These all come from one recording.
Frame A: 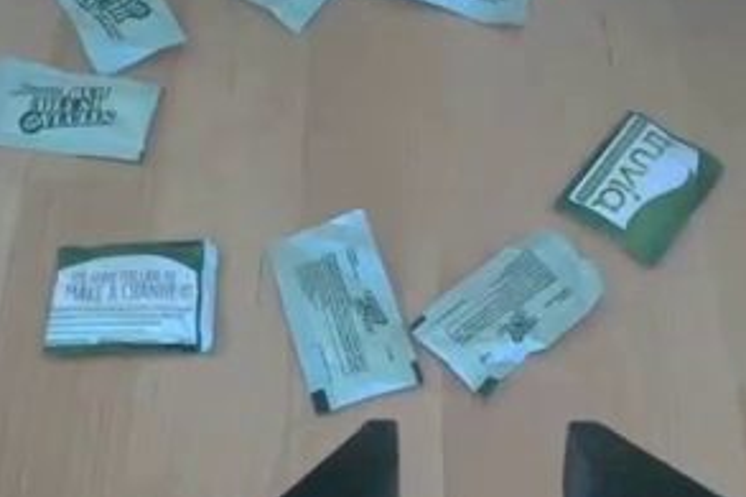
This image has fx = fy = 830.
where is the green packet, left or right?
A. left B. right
B. right
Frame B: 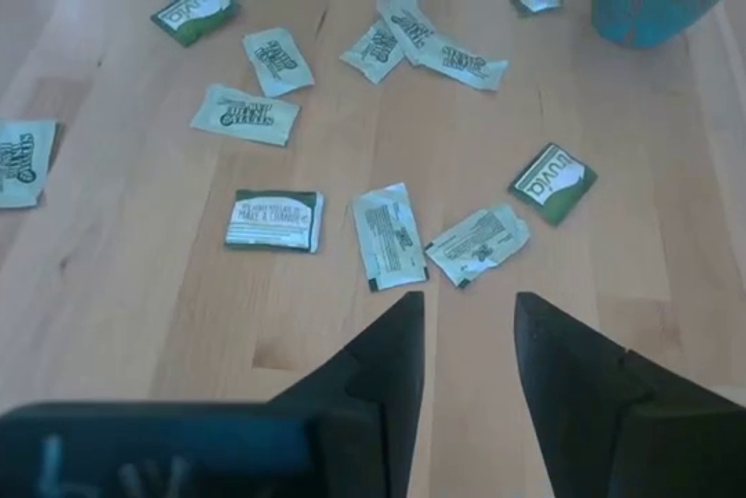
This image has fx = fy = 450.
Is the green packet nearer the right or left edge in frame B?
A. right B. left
A. right
